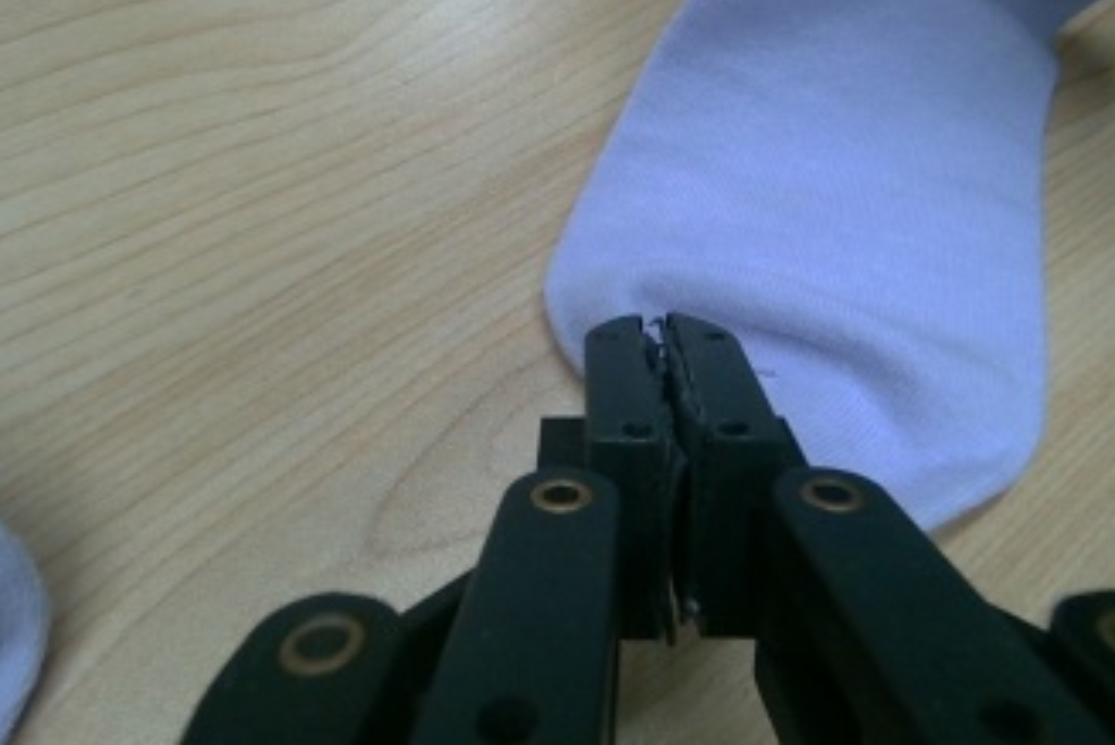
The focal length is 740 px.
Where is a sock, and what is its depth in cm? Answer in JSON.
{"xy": [803, 209], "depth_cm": 12.2}
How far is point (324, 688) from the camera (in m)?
0.05
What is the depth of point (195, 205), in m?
0.13
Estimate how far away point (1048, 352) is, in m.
0.13
